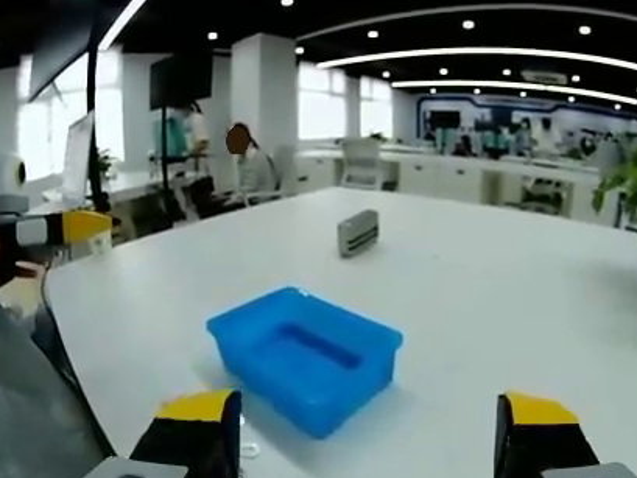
* **depth of the surface at (385, 73):** 5.58 meters
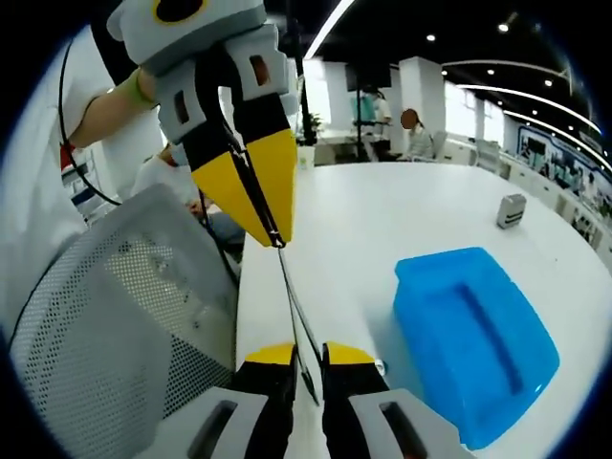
* **depth of the surface at (469, 285):** 0.17 meters
